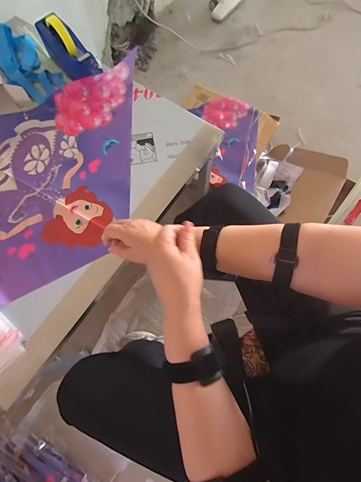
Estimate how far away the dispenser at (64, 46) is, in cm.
70.8
